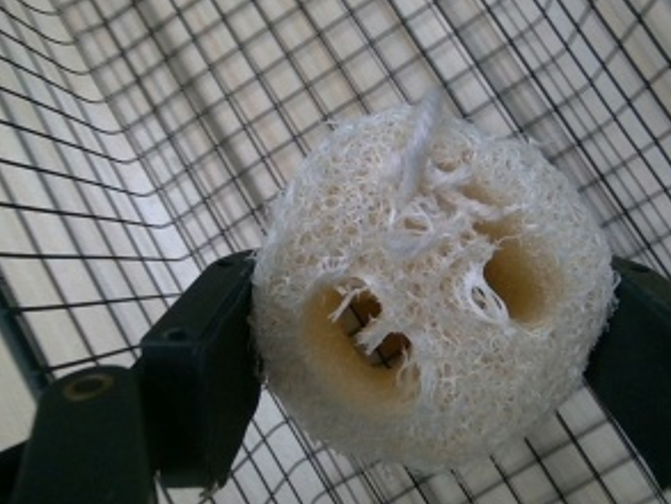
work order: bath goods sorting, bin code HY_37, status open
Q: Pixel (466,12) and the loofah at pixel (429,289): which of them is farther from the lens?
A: pixel (466,12)
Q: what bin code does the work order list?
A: the work order lists bin code HY_37.
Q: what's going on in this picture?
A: a dark gripper is holding a pale, fibrous loofah with holes through it, inside a black wire mesh basket.
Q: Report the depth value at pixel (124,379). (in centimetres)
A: 6.6
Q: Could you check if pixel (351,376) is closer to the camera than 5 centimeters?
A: No.
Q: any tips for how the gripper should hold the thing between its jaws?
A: squeeze gently from the sides
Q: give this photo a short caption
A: loofah gripped over a wire basket
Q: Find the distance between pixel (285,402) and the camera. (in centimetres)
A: 8.1
